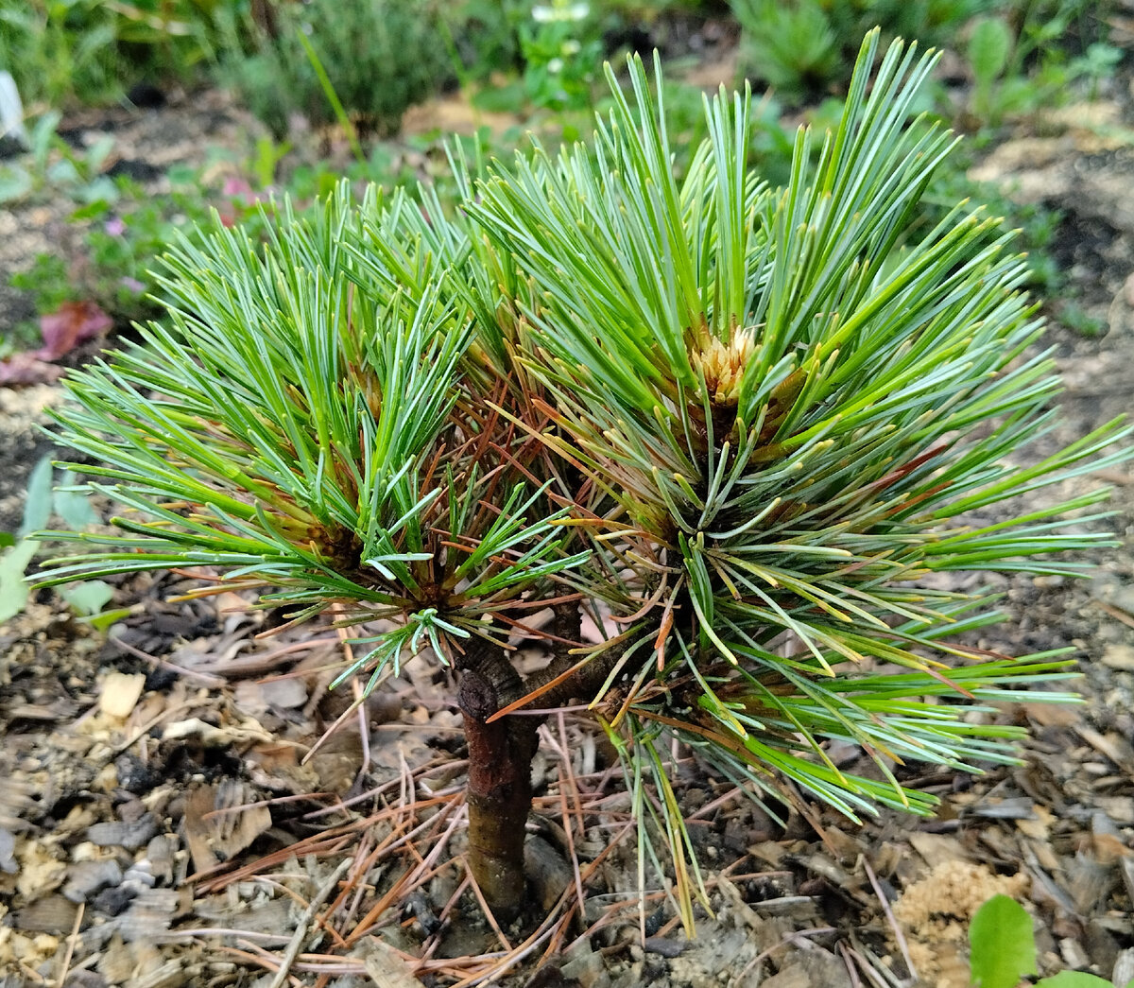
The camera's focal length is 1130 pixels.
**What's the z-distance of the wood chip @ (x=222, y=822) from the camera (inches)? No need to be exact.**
About 12 in.

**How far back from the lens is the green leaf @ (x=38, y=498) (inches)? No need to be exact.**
About 14 in.

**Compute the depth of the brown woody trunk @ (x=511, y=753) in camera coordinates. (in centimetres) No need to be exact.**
About 27 cm.

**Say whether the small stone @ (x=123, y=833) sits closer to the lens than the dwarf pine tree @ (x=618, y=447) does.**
No.

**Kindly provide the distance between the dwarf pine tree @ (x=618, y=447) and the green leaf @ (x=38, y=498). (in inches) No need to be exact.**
About 8 in.

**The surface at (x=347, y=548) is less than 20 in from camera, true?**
Yes.

